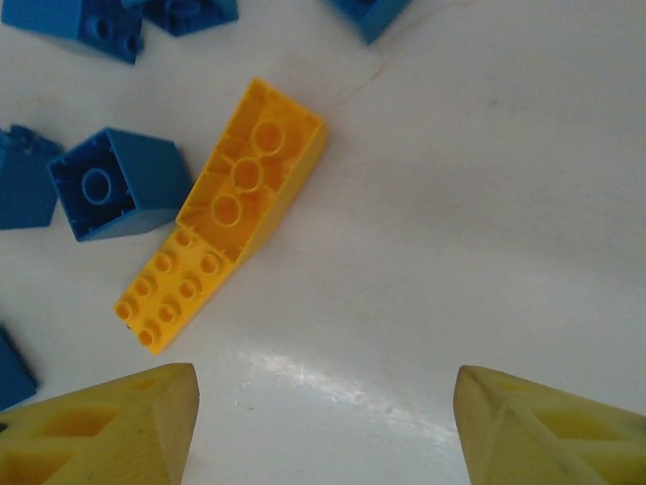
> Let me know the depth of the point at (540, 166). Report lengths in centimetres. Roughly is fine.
14
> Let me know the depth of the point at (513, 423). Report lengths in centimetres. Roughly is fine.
7
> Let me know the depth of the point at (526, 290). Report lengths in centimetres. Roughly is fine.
15
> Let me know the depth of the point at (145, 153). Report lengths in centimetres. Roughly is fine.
15
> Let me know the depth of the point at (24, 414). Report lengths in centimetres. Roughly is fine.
7
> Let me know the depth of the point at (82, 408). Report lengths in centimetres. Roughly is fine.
7
